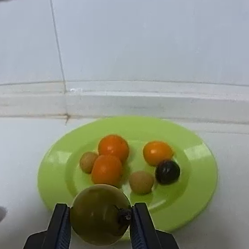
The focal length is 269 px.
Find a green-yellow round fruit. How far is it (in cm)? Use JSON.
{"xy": [101, 220], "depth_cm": 10.7}
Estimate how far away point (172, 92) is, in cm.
41.7
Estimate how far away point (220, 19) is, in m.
0.333
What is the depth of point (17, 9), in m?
0.390
